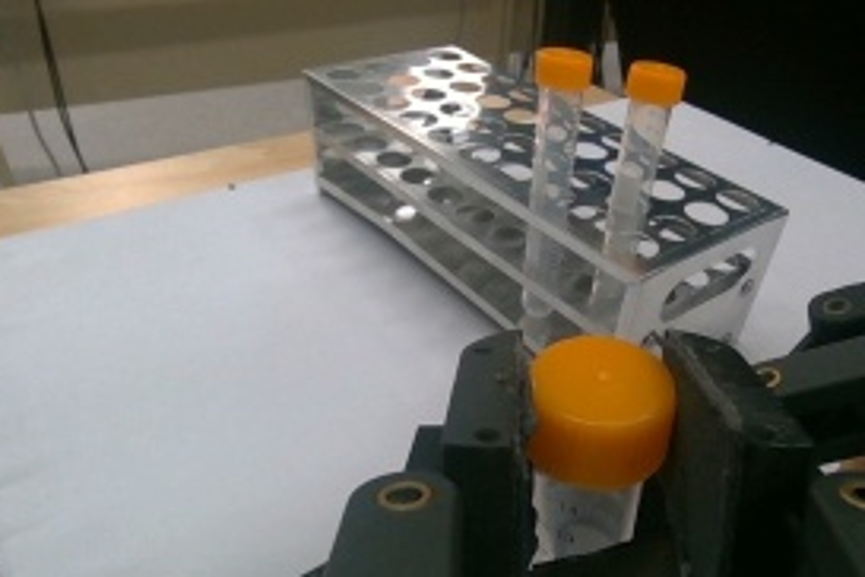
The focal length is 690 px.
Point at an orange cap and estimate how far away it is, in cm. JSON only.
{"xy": [603, 394], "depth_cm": 9.4}
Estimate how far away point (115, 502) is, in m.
0.24
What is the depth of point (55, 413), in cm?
26.6
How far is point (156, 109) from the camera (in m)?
2.11
